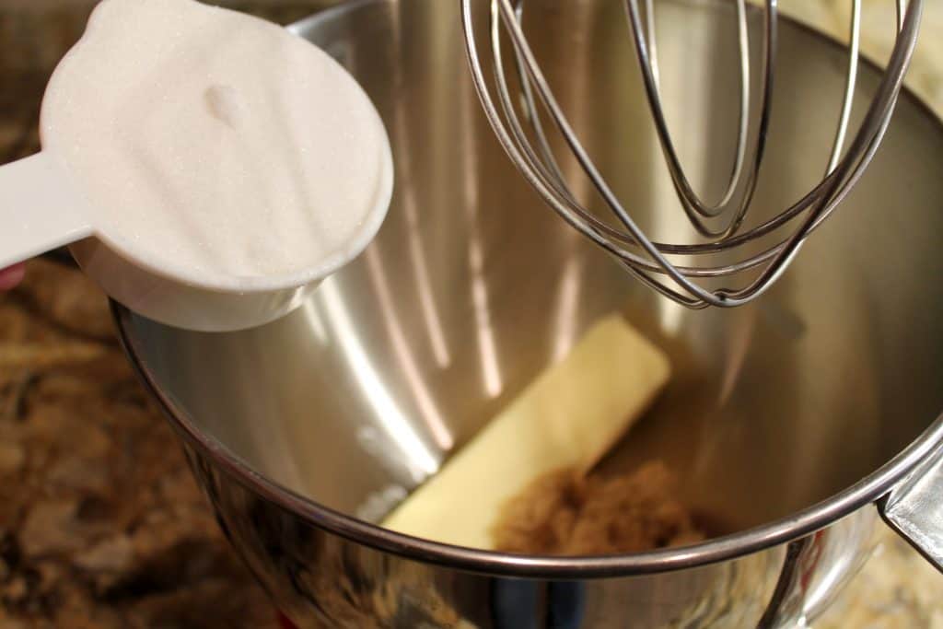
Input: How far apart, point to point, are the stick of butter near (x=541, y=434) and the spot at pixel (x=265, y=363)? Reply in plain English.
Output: As the crow flies, the stick of butter near (x=541, y=434) to the spot at pixel (x=265, y=363) is 9.9 centimeters.
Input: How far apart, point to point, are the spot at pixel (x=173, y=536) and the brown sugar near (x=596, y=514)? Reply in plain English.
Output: As the crow flies, the spot at pixel (x=173, y=536) to the brown sugar near (x=596, y=514) is 13.2 centimeters.
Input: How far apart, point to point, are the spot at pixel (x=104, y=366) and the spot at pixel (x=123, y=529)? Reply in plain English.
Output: As the crow flies, the spot at pixel (x=104, y=366) to the spot at pixel (x=123, y=529) is 6.7 centimeters.
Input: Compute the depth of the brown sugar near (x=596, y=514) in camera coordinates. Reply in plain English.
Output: In this image, the depth of the brown sugar near (x=596, y=514) is roughly 46.6 centimeters.
